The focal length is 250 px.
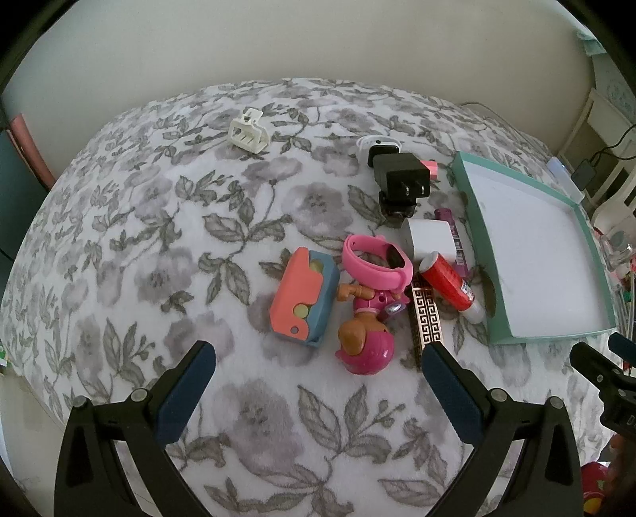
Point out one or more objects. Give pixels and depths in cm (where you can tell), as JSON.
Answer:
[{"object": "gold-patterned bar", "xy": [425, 322], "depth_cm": 17.1}, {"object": "pink dog toy", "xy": [365, 342], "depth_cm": 14.7}, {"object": "pink wristband", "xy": [375, 263]}, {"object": "red glue stick", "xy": [448, 282], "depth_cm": 16.7}, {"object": "white charger cube", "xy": [429, 239], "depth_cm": 19.0}, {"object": "coral-and-blue toy case", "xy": [304, 294], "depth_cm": 17.6}]

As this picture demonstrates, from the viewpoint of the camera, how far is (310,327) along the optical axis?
0.548 ft

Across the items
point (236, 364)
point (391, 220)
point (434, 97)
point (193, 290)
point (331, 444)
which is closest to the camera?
point (331, 444)

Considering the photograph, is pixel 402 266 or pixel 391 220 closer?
pixel 402 266

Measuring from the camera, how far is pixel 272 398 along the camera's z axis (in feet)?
0.526

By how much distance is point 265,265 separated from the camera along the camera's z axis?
0.684 ft

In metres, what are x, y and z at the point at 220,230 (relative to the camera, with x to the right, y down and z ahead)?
(-0.095, -0.042, 0.225)

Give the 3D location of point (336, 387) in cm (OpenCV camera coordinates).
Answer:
(1.4, 8.4, 16.5)

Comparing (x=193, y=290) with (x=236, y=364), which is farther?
(x=193, y=290)

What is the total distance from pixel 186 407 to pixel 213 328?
0.379 ft

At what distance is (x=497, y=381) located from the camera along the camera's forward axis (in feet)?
0.519

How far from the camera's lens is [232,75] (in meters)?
0.415

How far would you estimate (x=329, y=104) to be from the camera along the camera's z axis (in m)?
0.343

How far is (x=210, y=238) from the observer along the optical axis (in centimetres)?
22.2

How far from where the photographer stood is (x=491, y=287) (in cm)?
18.1

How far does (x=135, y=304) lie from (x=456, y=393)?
25.7cm

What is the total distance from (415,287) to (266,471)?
0.184 meters

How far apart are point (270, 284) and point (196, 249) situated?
8.6 cm
